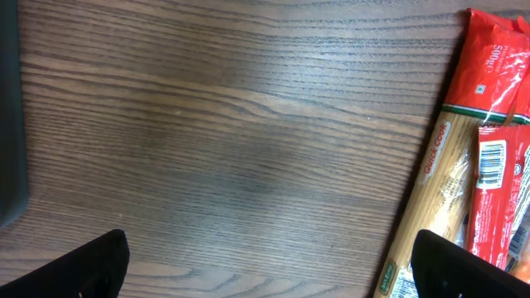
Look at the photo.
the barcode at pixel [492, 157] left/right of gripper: Right.
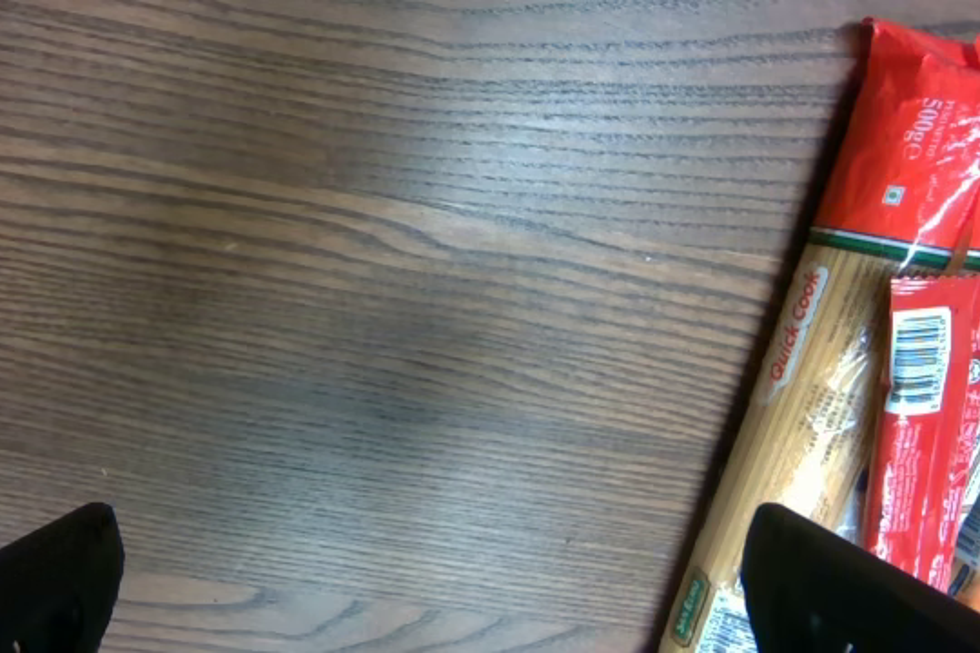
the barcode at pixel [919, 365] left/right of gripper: Right.
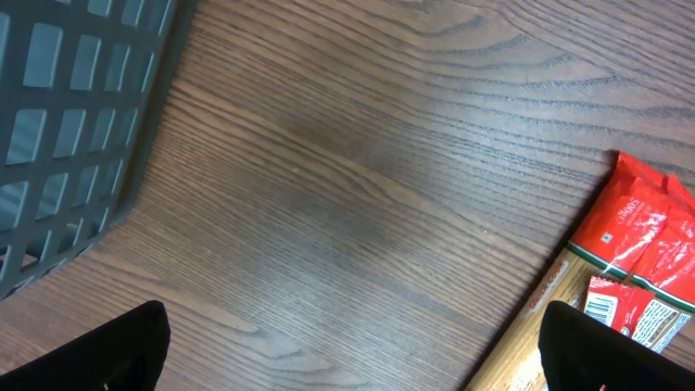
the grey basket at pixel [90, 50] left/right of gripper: Left.
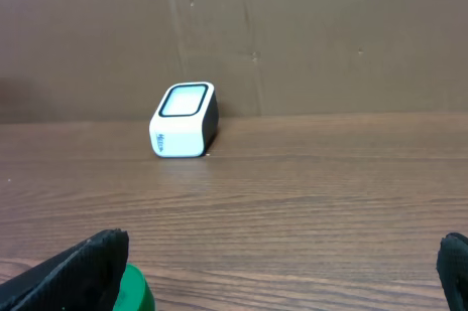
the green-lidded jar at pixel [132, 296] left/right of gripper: Left.
